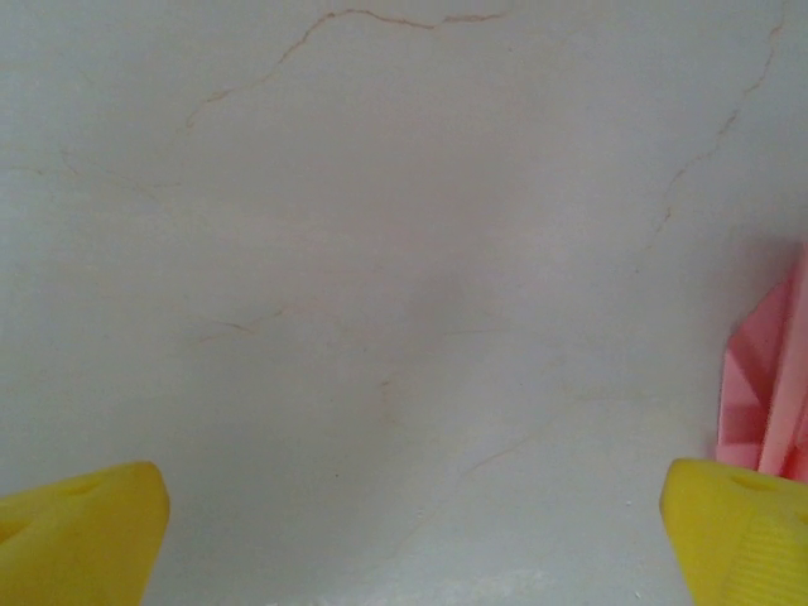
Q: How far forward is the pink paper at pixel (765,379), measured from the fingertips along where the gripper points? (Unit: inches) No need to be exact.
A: 5
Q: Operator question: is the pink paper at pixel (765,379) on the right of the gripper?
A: yes
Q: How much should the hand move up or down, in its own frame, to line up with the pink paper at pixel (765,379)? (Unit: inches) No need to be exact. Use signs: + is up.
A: -2
